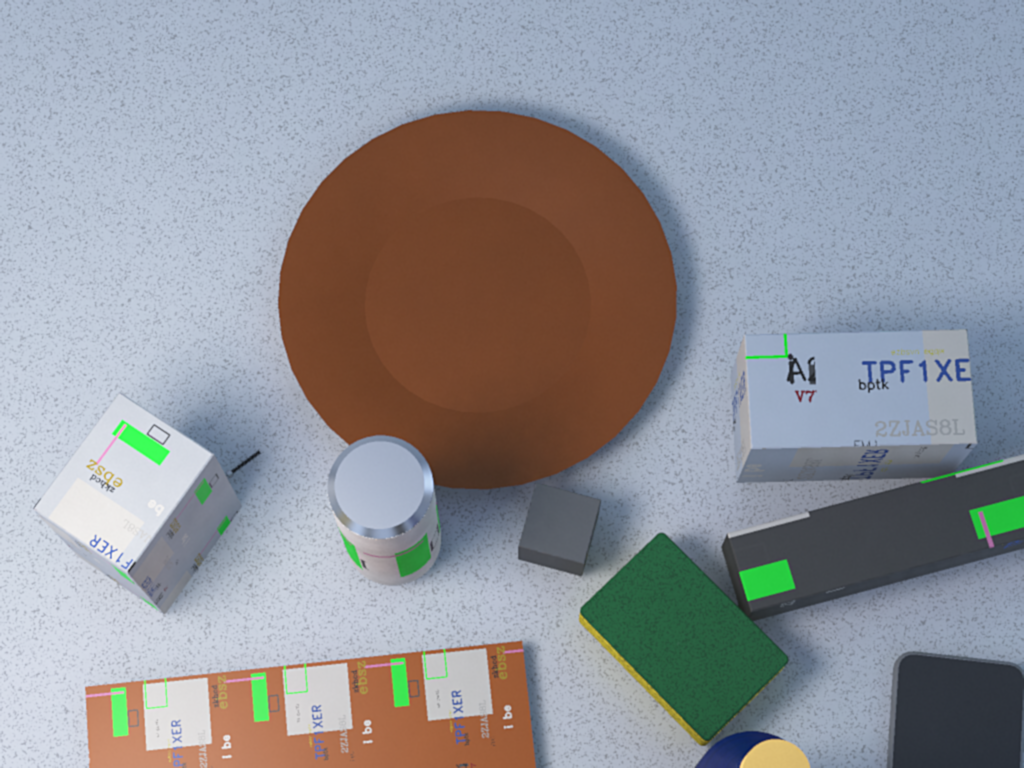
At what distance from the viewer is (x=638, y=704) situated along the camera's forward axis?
119.2 cm

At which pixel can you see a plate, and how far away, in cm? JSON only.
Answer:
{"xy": [479, 296], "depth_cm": 125.2}

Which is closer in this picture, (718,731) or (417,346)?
(718,731)

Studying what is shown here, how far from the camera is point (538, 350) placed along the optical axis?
4.078 feet

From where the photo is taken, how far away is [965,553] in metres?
1.176

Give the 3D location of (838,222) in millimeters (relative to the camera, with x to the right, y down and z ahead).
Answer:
(190, -94, 1268)

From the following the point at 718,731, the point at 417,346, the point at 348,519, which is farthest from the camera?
the point at 417,346

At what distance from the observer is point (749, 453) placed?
45.67 inches

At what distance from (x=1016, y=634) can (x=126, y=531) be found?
487mm

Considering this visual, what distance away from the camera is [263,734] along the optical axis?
1175mm

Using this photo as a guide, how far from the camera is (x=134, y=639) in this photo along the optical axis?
3.943ft

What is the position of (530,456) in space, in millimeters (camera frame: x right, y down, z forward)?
(10, 40, 1214)

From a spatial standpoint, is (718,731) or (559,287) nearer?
(718,731)

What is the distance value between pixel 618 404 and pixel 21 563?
344mm

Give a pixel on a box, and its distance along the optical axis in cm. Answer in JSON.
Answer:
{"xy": [140, 503], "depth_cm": 109.9}

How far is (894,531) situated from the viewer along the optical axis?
1179mm

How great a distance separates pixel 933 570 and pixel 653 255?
23.6cm

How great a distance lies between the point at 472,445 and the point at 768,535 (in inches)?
6.79

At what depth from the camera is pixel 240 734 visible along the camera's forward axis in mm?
1175
